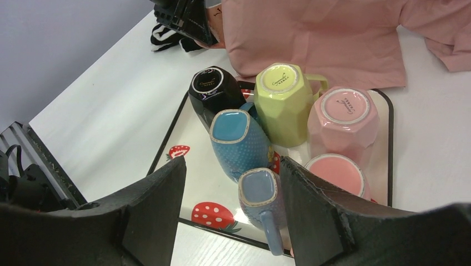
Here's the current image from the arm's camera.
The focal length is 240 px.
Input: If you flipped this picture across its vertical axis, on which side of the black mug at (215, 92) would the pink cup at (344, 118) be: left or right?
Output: Left.
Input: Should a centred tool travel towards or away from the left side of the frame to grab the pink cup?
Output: Away from.
